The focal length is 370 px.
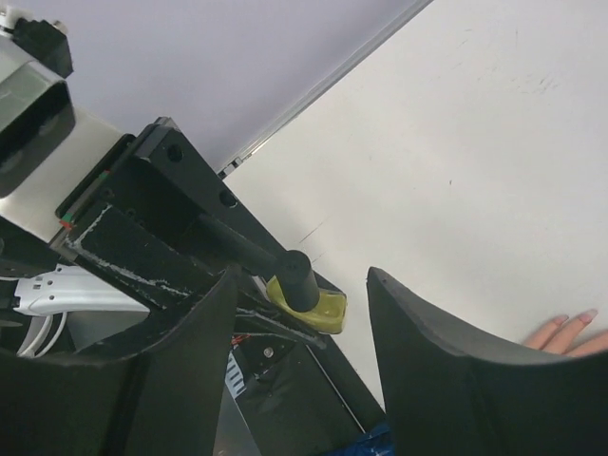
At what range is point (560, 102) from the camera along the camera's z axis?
0.52 m

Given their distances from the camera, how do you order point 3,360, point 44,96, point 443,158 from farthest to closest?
point 443,158
point 44,96
point 3,360

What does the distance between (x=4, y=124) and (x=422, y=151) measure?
1.759 feet

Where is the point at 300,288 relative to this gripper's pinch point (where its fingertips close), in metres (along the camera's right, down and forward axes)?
(0.000, 0.006, 0.008)

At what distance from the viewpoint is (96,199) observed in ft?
0.51

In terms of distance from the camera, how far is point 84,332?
2.171 ft

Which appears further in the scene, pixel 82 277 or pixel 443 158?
pixel 443 158

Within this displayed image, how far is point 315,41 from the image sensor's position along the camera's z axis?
66.4 centimetres

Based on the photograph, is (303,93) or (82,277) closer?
(82,277)

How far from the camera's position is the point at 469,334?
82 millimetres

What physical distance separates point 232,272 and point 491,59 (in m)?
0.62

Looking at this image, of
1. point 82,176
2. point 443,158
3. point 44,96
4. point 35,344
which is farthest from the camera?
point 35,344

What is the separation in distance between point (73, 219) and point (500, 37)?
2.211ft

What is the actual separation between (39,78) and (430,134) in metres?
0.54

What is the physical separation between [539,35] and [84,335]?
0.91 m

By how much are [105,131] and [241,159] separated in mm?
548

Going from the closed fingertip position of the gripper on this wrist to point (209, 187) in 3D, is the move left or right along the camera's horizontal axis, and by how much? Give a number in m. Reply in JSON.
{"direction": "left", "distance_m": 0.044}

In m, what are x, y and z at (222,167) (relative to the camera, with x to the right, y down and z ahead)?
(-0.161, -0.128, 0.727)

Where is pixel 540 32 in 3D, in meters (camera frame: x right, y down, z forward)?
(0.363, -0.309, 0.566)

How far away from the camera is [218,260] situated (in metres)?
0.19

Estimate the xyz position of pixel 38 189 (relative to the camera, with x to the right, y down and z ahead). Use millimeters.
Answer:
(-109, -18, 151)

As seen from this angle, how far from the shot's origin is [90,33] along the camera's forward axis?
1.603 ft

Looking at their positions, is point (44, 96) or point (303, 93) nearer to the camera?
point (44, 96)

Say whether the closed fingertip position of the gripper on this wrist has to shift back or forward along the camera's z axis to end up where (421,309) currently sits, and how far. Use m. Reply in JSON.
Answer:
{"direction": "back", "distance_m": 0.050}

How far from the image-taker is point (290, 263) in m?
0.16

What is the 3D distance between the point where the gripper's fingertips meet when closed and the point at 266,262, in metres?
0.04

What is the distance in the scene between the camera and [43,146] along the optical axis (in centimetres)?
14.2
